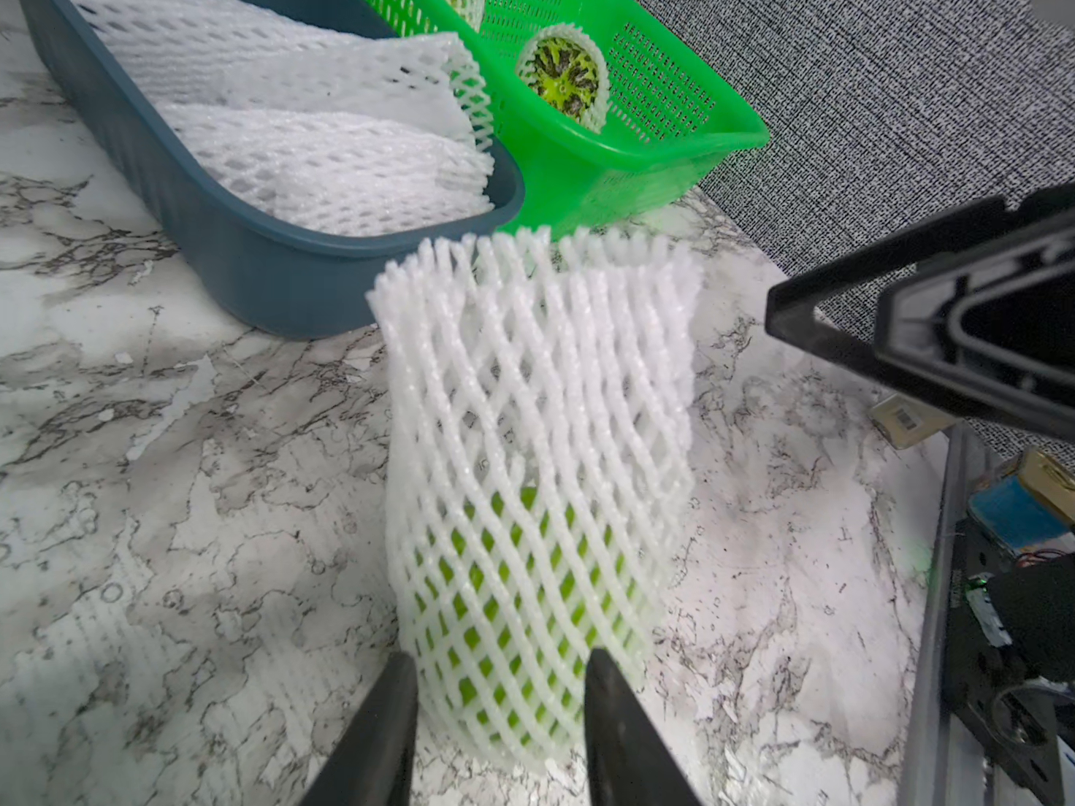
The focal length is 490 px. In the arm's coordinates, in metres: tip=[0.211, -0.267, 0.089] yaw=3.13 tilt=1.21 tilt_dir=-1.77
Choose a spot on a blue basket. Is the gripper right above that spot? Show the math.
Blue basket: pixel (289, 279)
Spot straight below the gripper: (441, 699)
Error right in the picture ~ -0.063 m
Error up in the picture ~ 0.122 m
Picture right, in the arm's axes = (cos(yaw), sin(yaw)) = (cos(3.13), sin(3.13)) = (-1.000, 0.012)
Picture up, in the arm's axes = (-sin(yaw), cos(yaw)) = (-0.012, -1.000)
Move = error right * picture right + error up * picture up = -0.063 * (-1.000, 0.012) + 0.122 * (-0.012, -1.000) = (0.062, -0.123) m
Target = tip + move = (0.211, -0.267) + (0.062, -0.123) = (0.273, -0.390) m
Distance to move = sqrt(0.062**2 + (-0.123)**2) = 0.138 m
Lined up (within 0.02 m)? 0.138 >= 0.02, so no
